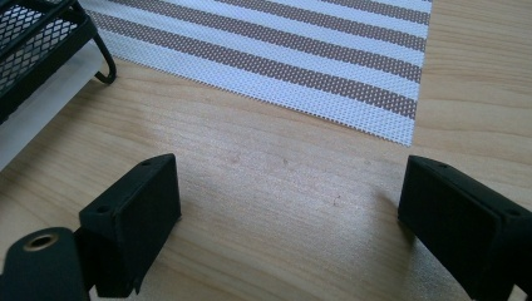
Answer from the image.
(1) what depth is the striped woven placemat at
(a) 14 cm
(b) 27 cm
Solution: a
